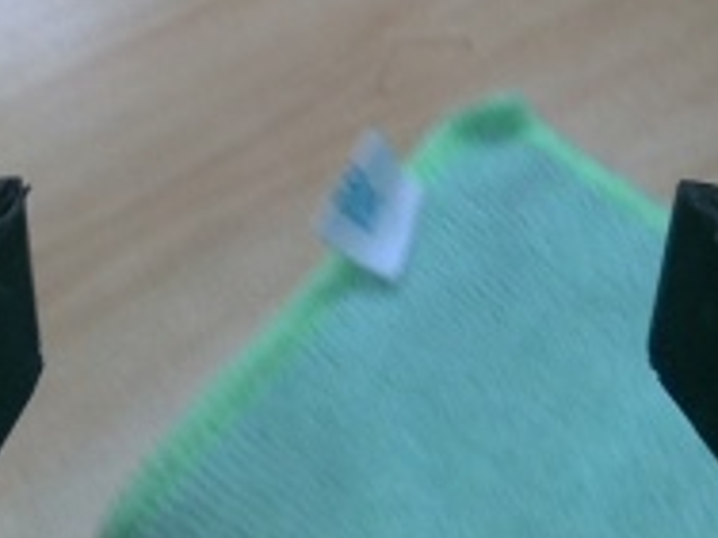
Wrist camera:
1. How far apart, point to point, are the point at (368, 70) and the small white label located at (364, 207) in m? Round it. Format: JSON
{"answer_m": 0.04}
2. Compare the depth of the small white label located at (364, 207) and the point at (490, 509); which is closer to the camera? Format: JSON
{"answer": "point at (490, 509)"}
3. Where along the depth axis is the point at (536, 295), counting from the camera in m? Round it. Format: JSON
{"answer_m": 0.18}
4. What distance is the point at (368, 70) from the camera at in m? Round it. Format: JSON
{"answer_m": 0.21}
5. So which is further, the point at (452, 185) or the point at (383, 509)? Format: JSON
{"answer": "point at (452, 185)"}
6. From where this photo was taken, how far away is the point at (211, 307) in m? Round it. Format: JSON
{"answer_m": 0.17}
